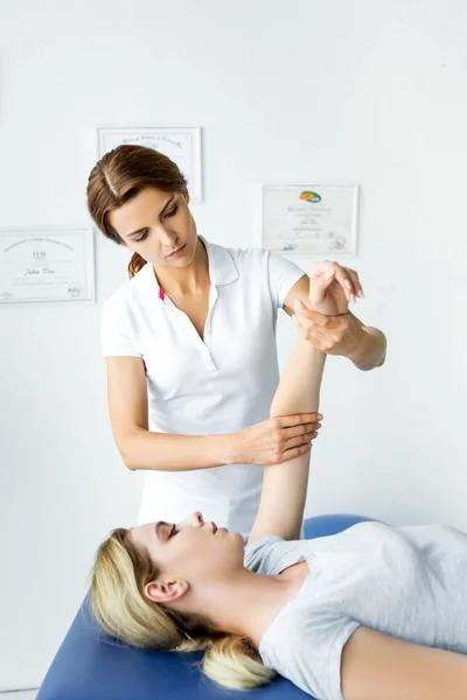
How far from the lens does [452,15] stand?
8.71 ft

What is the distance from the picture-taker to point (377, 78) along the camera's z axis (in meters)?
2.66

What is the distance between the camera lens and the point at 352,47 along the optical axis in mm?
2635

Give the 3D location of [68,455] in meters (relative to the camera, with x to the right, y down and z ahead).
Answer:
(-0.56, 0.36, 2.73)

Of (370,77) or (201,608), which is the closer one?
(201,608)

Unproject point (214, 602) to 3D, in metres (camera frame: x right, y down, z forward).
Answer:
(-0.03, 0.43, 1.39)

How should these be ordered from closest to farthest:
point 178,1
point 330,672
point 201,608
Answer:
point 330,672, point 201,608, point 178,1

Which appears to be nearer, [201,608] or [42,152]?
[201,608]

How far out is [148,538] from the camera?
1.46 metres

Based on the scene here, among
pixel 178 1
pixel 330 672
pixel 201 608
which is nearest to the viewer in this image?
pixel 330 672

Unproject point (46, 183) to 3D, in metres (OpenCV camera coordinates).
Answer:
(-0.60, -0.53, 2.60)

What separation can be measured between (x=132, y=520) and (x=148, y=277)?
1.27m

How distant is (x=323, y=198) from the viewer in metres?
2.69

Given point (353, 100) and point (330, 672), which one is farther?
point (353, 100)

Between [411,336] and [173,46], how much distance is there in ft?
4.05

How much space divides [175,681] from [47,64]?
198cm

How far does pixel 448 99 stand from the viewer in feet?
8.83

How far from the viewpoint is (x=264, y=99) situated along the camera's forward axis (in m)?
2.62

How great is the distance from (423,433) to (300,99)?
1.21 m

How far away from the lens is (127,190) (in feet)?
5.07

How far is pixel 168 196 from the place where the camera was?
62.5 inches

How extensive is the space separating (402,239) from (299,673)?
181 cm

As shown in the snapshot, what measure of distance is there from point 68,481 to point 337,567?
159 cm
